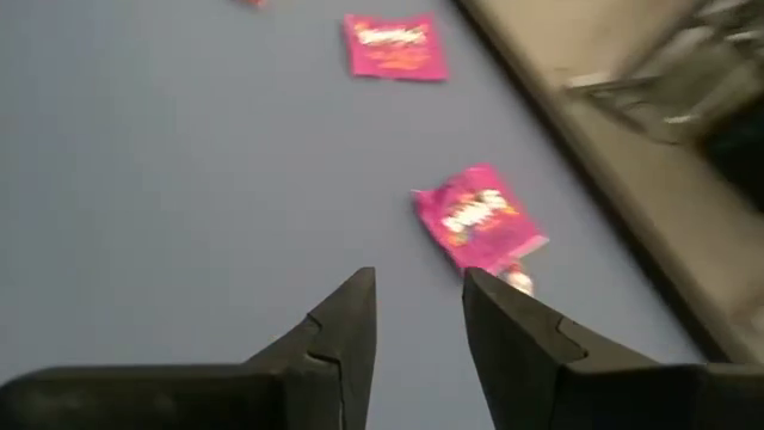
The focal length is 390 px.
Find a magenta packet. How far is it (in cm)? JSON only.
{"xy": [473, 215], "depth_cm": 26.3}
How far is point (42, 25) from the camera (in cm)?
25.6
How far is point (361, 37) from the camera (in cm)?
32.8
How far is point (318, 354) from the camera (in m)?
0.060
